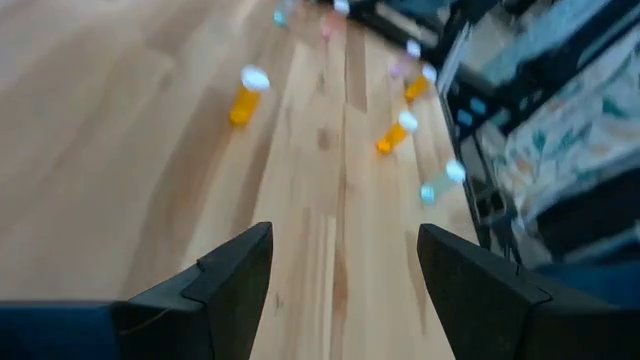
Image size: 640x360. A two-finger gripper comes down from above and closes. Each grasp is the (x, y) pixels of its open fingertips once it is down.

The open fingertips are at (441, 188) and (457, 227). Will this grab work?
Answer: No

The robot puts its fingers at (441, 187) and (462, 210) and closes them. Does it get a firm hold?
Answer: No

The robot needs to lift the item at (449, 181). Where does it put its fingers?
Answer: [[431, 170], [451, 194]]

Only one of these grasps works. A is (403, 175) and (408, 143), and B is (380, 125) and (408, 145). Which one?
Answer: B

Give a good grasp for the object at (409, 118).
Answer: [[379, 120], [410, 149]]

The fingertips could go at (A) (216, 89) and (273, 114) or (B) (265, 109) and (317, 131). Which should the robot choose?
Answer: A

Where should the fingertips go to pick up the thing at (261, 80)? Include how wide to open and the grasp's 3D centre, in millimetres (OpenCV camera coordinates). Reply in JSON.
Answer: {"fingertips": [[225, 89], [267, 109]], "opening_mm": 46, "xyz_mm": [-79, -87, 340]}

